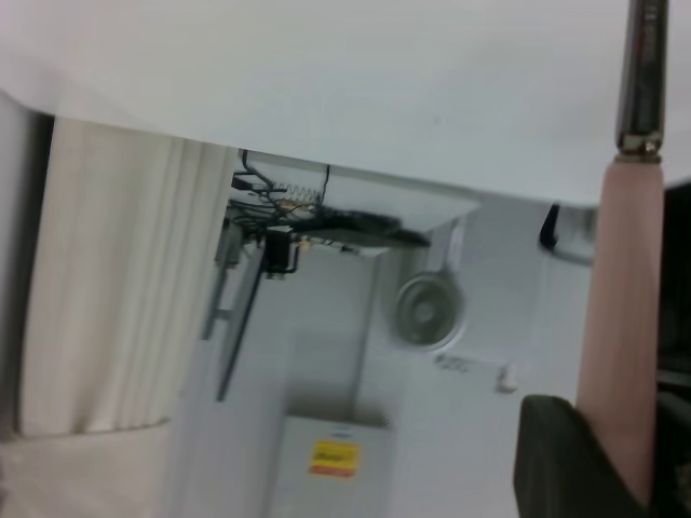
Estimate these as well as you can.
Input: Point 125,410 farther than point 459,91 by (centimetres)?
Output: 29.7 cm.
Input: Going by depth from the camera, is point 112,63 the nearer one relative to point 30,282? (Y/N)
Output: Y.
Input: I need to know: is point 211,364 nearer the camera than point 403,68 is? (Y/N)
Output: N.
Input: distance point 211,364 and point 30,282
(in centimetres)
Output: 170.3 cm.
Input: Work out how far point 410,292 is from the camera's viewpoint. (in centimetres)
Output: 225.8 cm.
